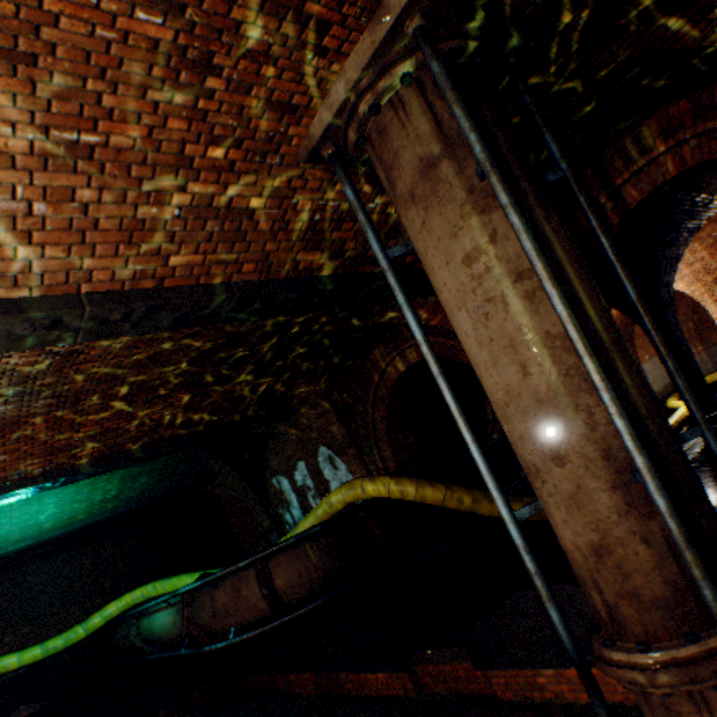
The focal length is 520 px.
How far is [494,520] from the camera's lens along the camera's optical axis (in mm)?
12110

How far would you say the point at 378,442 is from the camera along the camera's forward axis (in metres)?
11.0

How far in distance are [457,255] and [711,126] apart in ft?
14.2

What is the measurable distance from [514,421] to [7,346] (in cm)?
380

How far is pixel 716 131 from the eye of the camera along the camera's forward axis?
19.1ft

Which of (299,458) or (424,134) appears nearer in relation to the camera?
(424,134)

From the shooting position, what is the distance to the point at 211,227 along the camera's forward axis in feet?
14.5

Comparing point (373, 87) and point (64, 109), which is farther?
point (373, 87)

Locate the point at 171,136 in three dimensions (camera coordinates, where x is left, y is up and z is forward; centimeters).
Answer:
(116, 138, 364)

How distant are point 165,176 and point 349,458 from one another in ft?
27.3

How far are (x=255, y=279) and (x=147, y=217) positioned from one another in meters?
1.31

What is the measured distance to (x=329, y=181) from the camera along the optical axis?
15.5ft

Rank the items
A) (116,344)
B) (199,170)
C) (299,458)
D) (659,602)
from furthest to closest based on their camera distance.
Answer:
(299,458)
(116,344)
(199,170)
(659,602)

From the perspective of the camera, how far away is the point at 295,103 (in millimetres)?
3872

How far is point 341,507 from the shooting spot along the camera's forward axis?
9675 mm

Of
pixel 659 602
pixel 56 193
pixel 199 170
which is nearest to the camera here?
pixel 659 602

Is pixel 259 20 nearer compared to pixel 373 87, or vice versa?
pixel 259 20

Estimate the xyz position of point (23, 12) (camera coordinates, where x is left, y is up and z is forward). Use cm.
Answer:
(149, 154, 272)

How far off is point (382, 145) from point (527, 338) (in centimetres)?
177

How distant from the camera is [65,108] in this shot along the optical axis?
10.4 feet

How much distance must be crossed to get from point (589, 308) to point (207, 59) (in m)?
2.72

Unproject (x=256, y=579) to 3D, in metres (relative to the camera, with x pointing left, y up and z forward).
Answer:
(1.61, -3.58, 8.19)

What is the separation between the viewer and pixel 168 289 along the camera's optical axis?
4669mm
